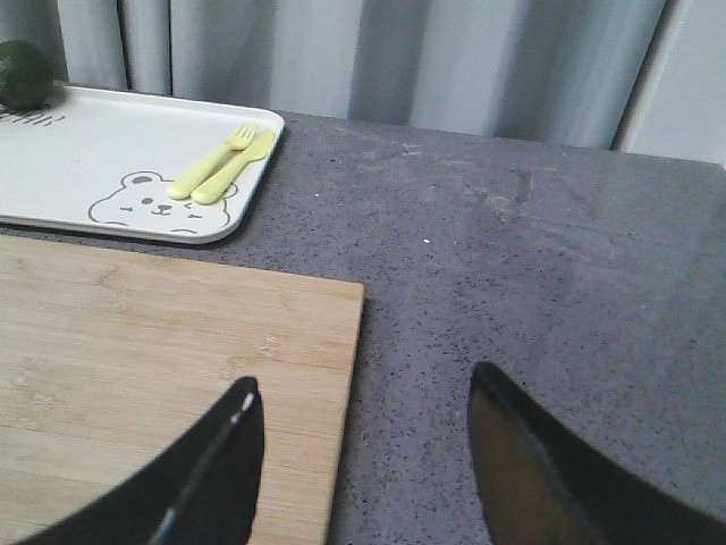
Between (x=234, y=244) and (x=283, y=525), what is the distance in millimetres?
247

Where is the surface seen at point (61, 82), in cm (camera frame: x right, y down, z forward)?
(-35.1, -20.9, 66.6)

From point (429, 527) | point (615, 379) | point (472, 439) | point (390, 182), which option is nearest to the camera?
point (472, 439)

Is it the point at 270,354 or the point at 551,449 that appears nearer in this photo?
the point at 551,449

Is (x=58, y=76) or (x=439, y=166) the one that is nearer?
(x=439, y=166)

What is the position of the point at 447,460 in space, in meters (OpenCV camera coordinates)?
(0.048, 0.110, 0.308)

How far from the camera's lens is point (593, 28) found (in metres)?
0.625

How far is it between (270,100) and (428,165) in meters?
0.261

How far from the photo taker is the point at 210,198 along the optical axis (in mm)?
492

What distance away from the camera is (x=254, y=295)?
0.378 meters

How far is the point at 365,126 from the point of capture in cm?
67.3

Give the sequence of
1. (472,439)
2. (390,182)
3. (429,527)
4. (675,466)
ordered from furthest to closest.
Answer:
(390,182) > (675,466) > (429,527) > (472,439)

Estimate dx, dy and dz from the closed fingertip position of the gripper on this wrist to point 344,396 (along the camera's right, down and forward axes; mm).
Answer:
(-12, 46, 201)

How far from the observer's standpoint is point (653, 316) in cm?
42.6

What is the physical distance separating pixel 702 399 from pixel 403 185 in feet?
1.023

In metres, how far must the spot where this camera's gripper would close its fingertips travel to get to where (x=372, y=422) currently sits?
0.215

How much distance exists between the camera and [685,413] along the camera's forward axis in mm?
350

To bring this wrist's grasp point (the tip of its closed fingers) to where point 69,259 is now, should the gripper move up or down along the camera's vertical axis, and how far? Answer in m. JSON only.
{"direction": "up", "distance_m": 0.032}

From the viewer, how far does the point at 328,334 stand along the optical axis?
0.356m

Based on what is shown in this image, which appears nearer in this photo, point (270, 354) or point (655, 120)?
point (270, 354)

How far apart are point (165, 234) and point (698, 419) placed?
0.391 meters

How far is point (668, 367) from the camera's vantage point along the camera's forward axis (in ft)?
1.256

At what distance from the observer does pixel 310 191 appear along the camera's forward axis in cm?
53.5

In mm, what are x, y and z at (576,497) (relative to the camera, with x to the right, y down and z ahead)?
(26, 29, 68)

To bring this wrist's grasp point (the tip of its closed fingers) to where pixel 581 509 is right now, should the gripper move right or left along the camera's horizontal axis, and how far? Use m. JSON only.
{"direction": "right", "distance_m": 0.023}

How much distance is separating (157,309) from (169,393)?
71 millimetres

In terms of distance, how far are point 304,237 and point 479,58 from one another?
0.342 m
